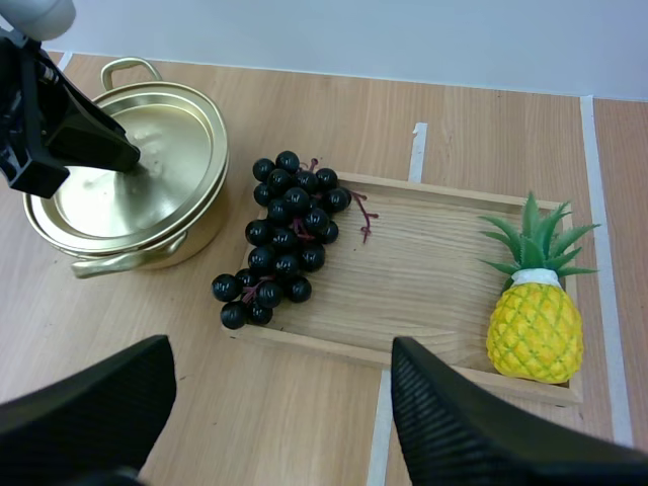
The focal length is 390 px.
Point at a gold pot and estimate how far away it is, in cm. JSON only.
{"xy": [147, 218], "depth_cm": 29.6}
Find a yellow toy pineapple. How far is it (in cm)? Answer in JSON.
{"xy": [534, 343], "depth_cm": 24.3}
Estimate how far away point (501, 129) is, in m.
0.396
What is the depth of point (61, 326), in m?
0.339
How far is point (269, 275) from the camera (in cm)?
30.3
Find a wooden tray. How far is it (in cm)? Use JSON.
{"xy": [417, 282], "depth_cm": 32.4}
